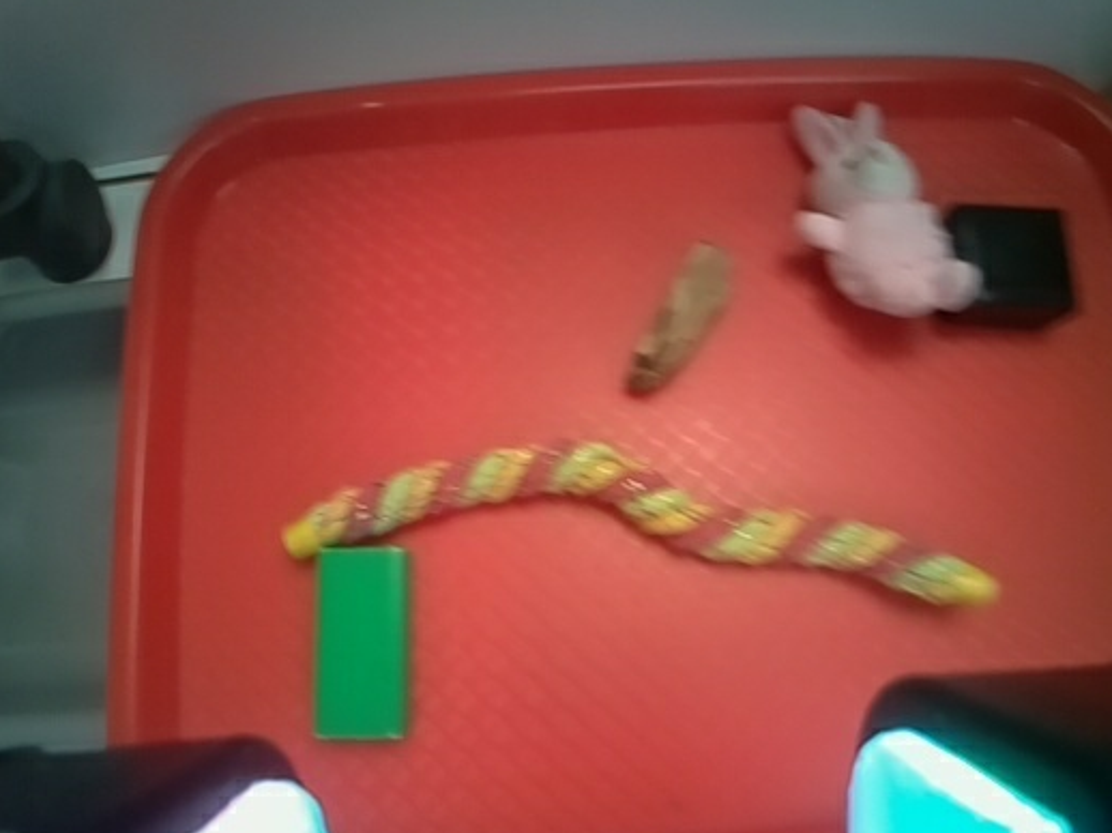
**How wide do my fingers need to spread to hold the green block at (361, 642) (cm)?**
3.0

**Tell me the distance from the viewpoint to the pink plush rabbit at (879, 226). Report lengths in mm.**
238

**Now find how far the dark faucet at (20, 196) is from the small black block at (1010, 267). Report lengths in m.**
0.370

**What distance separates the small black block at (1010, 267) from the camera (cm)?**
24.8

